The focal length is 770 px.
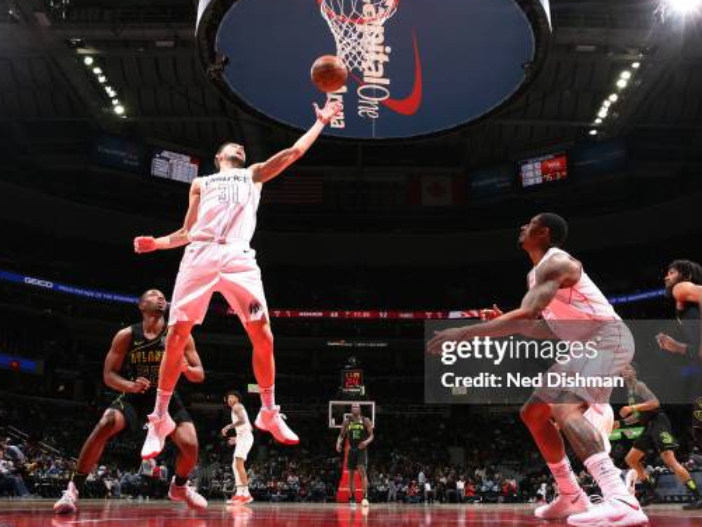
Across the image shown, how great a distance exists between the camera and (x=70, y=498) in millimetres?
5341

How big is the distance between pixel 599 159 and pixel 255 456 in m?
16.8

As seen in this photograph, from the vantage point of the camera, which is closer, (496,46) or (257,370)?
(257,370)

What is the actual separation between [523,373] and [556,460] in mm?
25221

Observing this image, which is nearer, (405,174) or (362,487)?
(362,487)

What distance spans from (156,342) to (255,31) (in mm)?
6457

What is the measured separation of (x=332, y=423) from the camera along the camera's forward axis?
20.6m

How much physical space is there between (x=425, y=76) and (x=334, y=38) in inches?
63.2

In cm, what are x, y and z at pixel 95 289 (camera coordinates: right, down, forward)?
(-1019, 104, 3062)

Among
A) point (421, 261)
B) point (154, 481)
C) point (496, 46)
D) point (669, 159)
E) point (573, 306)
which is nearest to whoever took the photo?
point (573, 306)

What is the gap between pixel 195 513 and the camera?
601cm

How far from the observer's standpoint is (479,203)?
30767 millimetres

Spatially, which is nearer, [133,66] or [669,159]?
[133,66]

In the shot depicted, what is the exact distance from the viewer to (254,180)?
5.27m

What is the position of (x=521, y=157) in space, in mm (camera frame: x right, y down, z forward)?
(5915, -3661, 26604)

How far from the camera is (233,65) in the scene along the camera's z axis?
1194 cm

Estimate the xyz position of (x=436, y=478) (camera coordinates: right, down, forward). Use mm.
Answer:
(2820, 7098, 25316)

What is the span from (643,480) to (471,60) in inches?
259

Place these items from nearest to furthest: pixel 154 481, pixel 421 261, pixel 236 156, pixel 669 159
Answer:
pixel 236 156 → pixel 154 481 → pixel 669 159 → pixel 421 261

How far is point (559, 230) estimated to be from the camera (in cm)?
444

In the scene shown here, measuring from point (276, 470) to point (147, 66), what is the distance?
14.5m

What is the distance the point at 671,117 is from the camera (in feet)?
77.7

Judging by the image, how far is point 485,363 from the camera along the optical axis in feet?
99.8
